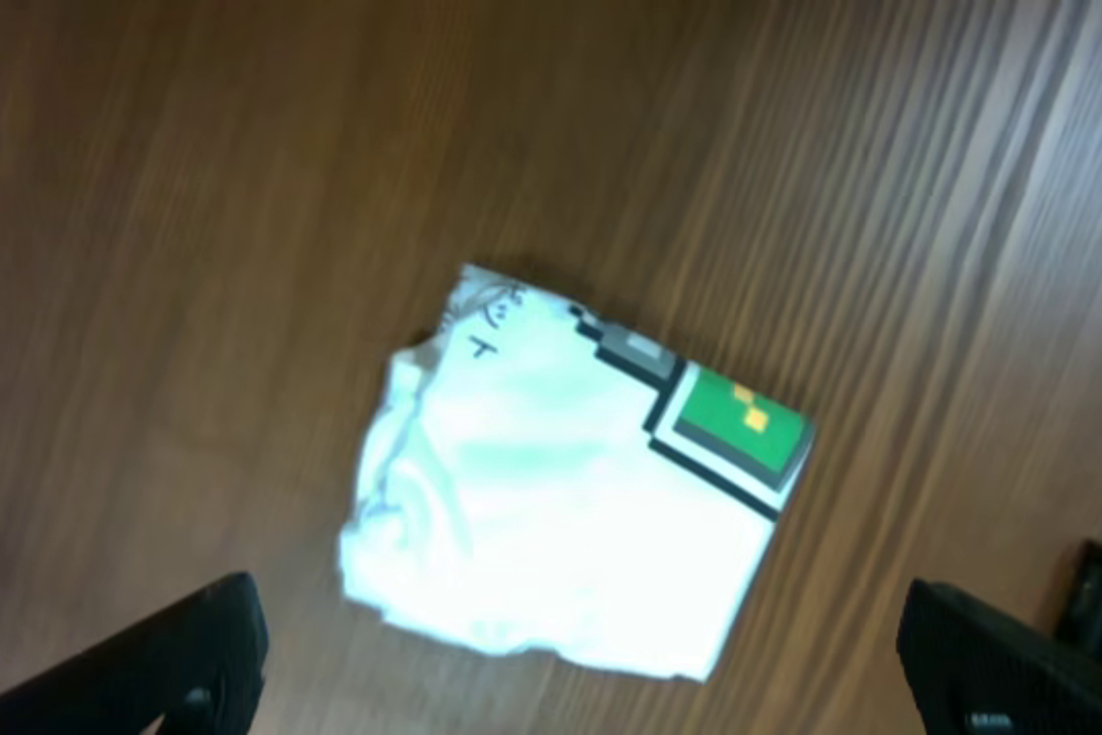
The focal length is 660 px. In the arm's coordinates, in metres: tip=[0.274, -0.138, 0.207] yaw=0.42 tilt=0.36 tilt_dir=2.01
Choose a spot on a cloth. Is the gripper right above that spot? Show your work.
Cloth: pixel (578, 470)
Going straight down, the gripper lands at: (603, 417)
Offset right in the image ≈ -0.010 m
Offset up in the image ≈ -0.023 m
Image right, in the arm's axes = (cos(yaw), sin(yaw)) = (cos(0.42), sin(0.42)) = (0.913, 0.408)
Image up, in the arm's axes = (-sin(yaw), cos(yaw)) = (-0.408, 0.913)
Move = offset right × image right + offset up × image up = -0.010 × (0.913, 0.408) + (-0.023) × (-0.408, 0.913) = (0.000, -0.025) m
Target = tip + move = (0.274, -0.138) + (0.000, -0.025) = (0.274, -0.163) m
Distance to move = √(0.000² + (-0.025)²) = 0.025 m
Lined up (within 0.02 m)? 0.025 ≥ 0.02, so no
